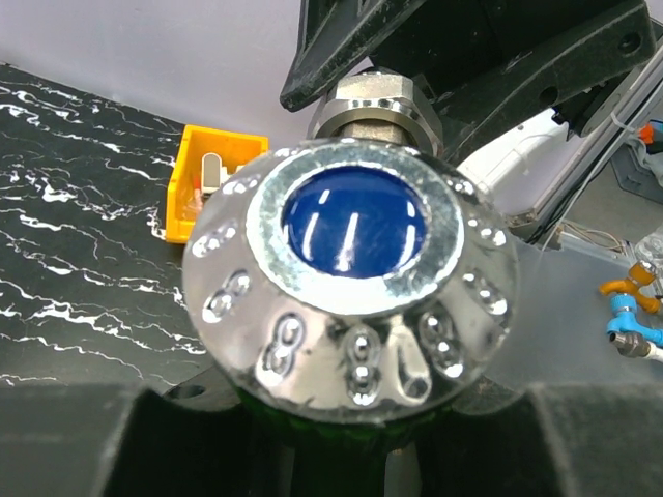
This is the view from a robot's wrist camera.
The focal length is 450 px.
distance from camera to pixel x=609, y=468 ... 1 in
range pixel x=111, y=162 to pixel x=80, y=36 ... 10 in
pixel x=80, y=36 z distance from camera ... 30 in
